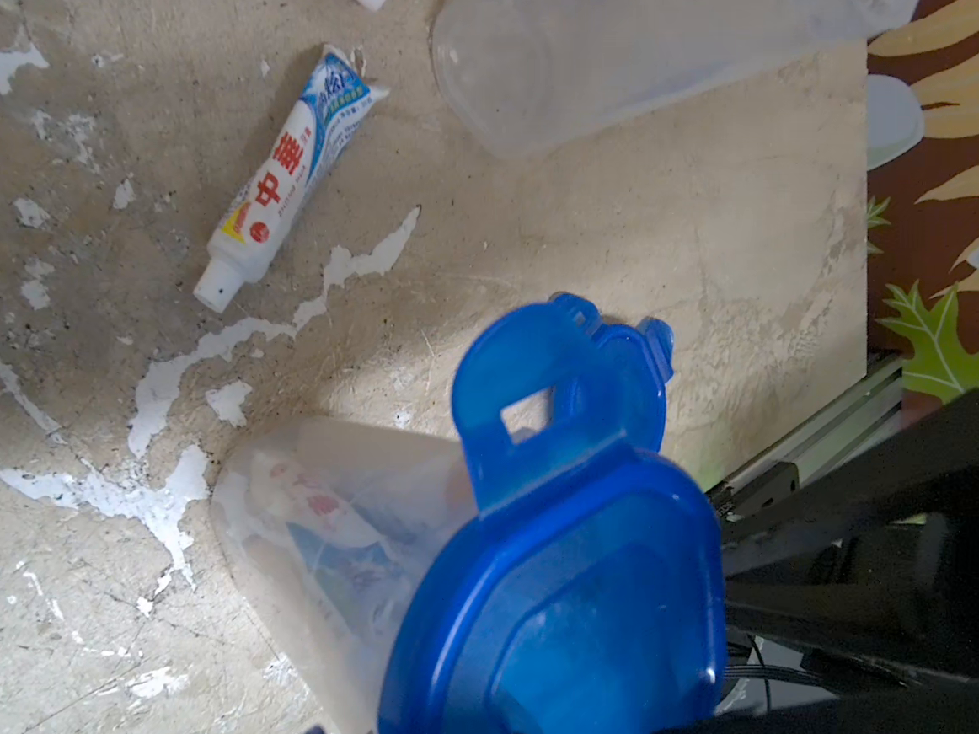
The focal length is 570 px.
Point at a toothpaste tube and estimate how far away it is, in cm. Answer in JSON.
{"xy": [288, 179], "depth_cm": 18.6}
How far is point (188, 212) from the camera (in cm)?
18.9
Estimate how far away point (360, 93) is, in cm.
19.8
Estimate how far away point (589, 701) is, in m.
0.102
